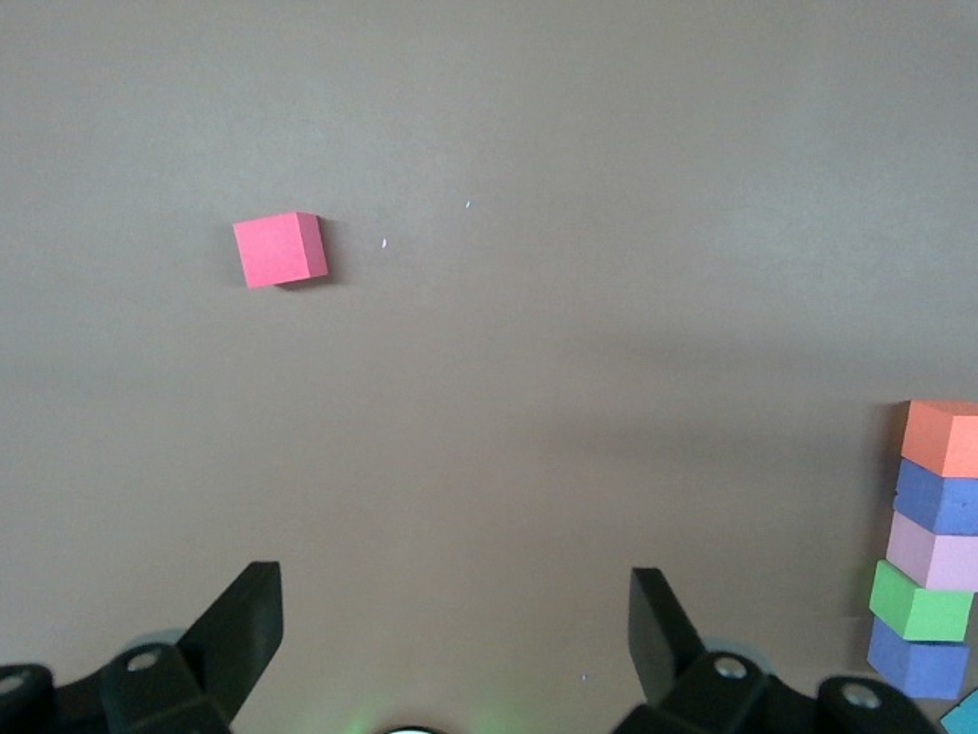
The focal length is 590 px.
Operator: sideways offset the pink block at (x=280, y=245) vs gripper
Robot: 7.2 inches left or so.
Operator: Does the TCP fall short of the pink block at (x=280, y=245) after 8.5 inches along its heading?
Robot: yes
